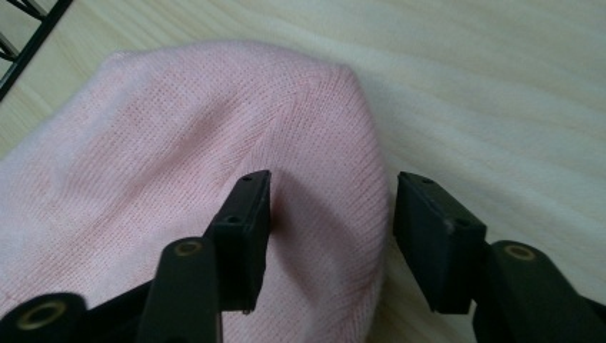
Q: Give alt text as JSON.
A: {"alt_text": "Black gripper fingers at the edge of a pink knitted item on a pale wood-grained surface"}
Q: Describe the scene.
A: A soft pink knitted item lies on a pale wood-grained surface. Two black gripper fingers reach in from the bottom, one over the knit and one beside its edge. Part of a dark frame shows in the top left corner.
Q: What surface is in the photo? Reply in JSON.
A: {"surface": "pale, wood-grained surface"}
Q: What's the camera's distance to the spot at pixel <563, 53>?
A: 11.2cm
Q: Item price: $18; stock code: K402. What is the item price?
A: $18
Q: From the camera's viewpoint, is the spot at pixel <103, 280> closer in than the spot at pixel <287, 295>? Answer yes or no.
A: No
